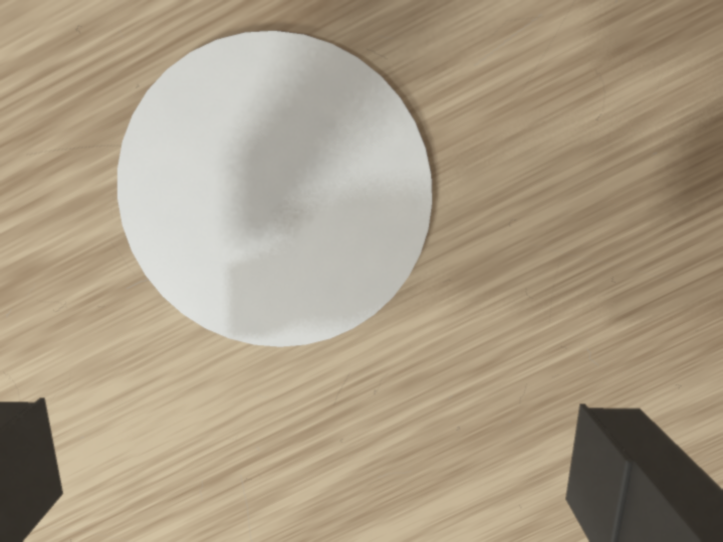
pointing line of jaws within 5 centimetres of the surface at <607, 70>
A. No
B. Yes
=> A
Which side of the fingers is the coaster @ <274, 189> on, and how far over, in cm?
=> 1.8 centimetres left.
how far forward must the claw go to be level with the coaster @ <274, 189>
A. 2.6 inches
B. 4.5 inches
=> A
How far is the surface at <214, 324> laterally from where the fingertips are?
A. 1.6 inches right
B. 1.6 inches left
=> B
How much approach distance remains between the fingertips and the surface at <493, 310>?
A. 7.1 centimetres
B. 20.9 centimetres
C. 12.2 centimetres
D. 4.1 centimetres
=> A
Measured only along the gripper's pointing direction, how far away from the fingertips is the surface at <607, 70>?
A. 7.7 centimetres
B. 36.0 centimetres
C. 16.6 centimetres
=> A
